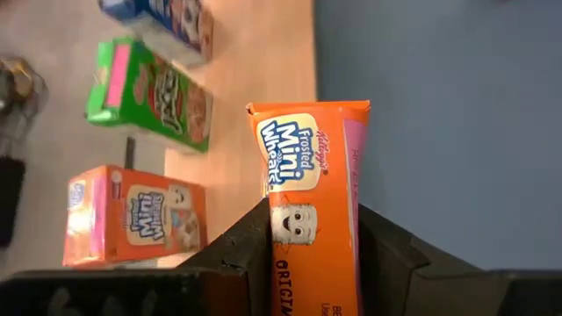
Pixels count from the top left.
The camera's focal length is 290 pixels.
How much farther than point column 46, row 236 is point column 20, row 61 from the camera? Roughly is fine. 0.5 m
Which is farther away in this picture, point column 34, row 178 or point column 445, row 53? Point column 34, row 178
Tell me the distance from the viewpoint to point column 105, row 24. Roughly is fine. 1.9 m
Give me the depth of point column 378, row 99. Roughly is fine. 0.3 m
